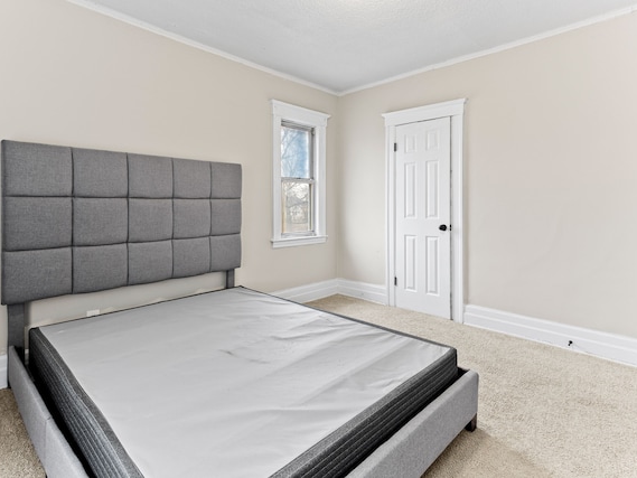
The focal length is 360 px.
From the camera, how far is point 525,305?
128 inches

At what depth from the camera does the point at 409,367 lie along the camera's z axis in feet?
5.44

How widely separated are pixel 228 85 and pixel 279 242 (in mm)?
1619

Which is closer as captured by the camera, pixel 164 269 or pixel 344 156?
pixel 164 269

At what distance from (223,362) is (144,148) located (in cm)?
195

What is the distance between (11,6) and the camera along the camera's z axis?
2.22m

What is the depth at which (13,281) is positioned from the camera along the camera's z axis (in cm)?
214

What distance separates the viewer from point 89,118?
2536 millimetres

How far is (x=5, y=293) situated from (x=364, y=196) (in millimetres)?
3393

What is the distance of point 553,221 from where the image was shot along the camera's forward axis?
3072 millimetres

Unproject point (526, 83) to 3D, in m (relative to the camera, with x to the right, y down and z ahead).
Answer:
(1.77, -1.33, 3.15)

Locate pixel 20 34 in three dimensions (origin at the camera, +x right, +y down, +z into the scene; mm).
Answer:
(-1885, -1295, 2256)

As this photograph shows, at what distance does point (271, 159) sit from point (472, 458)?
9.99 feet

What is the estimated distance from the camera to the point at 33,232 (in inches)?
85.7

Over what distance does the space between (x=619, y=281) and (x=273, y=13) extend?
3267mm

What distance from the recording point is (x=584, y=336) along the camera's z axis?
116 inches

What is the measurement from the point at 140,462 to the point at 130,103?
2563 mm

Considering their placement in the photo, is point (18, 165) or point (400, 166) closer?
point (18, 165)

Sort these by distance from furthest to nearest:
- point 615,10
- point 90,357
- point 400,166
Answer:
point 400,166 > point 615,10 > point 90,357

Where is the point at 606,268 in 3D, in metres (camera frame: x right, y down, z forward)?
(2.21, 0.22, 2.85)

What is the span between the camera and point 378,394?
1429 mm

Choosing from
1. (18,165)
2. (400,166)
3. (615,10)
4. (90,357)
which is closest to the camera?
(90,357)

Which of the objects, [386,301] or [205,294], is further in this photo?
[386,301]
